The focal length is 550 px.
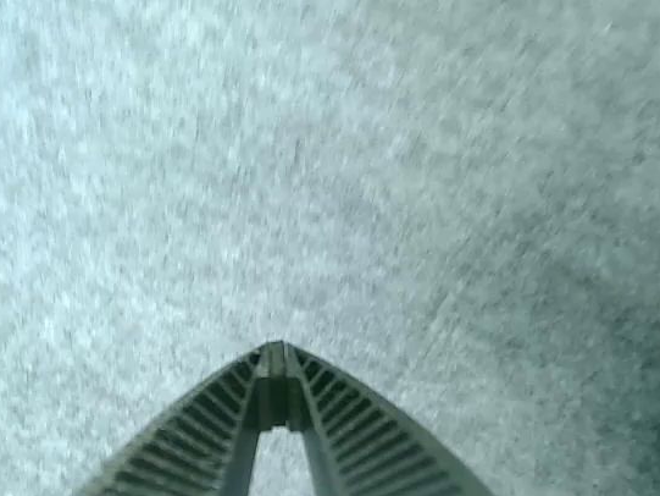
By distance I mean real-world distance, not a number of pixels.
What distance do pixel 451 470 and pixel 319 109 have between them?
24.6 centimetres

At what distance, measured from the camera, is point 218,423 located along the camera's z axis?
0.332 ft

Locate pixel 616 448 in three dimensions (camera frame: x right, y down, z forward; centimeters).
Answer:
(14.2, 9.9, 27.3)

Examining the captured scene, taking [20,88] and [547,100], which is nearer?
[547,100]

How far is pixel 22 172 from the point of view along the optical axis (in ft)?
1.036

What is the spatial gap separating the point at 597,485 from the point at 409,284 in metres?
0.134

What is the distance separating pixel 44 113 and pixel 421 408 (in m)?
0.269

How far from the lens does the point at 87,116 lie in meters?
0.317

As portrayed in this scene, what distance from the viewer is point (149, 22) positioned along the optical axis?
32.0 cm

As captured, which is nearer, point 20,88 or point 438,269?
point 438,269

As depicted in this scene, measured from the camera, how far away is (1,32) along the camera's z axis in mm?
327

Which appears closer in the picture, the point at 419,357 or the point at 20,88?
the point at 419,357

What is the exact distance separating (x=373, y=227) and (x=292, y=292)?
0.184 ft

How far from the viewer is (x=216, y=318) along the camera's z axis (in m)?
0.297

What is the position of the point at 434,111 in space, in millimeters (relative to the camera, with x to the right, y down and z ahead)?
(56, -73, 299)

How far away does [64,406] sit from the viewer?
29.9cm

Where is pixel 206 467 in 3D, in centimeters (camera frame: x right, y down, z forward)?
(-2.0, 3.6, 9.0)

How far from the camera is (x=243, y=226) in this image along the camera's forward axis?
0.990 feet

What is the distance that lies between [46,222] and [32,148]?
0.045 m

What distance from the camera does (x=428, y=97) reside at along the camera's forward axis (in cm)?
30.0

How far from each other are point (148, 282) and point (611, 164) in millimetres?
253
